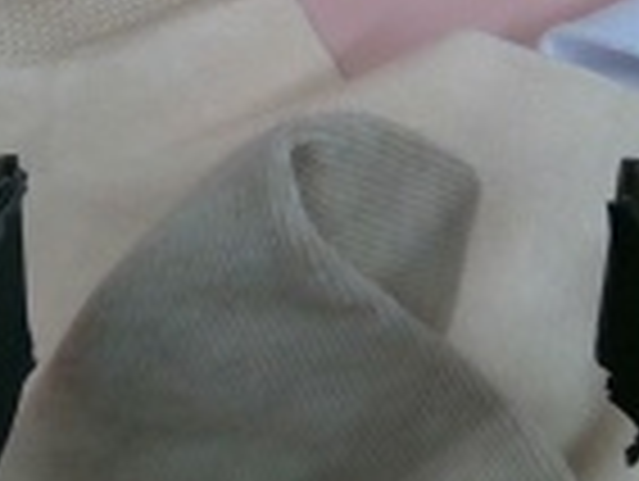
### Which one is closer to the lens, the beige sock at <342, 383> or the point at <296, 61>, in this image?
beige sock at <342, 383>

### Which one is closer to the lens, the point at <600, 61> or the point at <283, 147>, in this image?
point at <283, 147>

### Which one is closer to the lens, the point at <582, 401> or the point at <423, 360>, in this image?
point at <423, 360>

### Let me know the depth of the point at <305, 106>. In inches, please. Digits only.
5.8

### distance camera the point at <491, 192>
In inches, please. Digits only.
5.5

